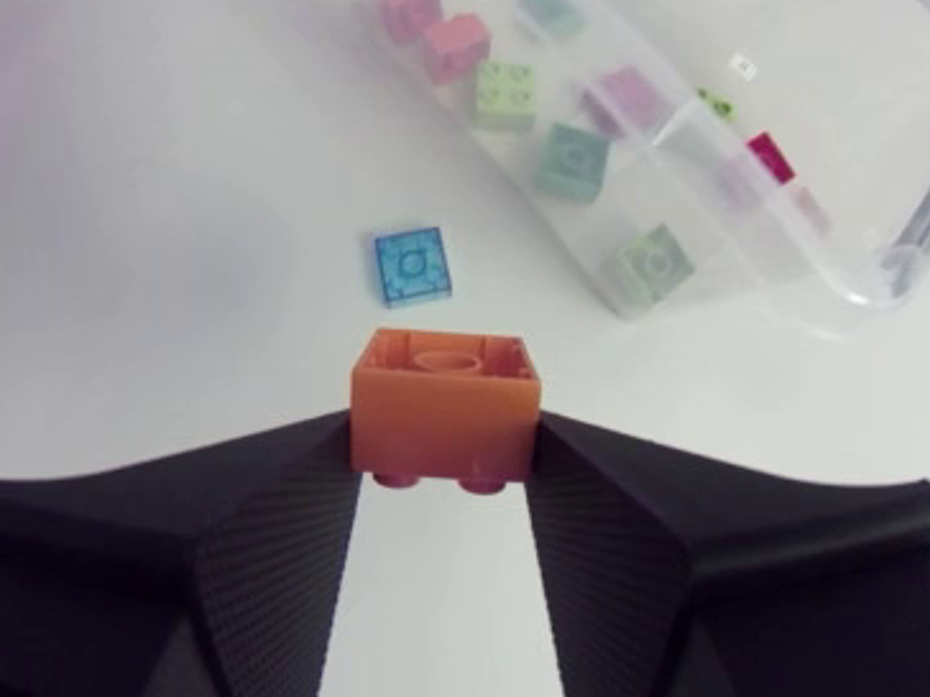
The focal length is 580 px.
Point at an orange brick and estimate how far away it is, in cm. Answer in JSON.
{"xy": [445, 391], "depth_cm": 8.8}
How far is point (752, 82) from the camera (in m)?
0.327
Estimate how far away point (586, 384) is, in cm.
27.5
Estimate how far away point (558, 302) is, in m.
0.286
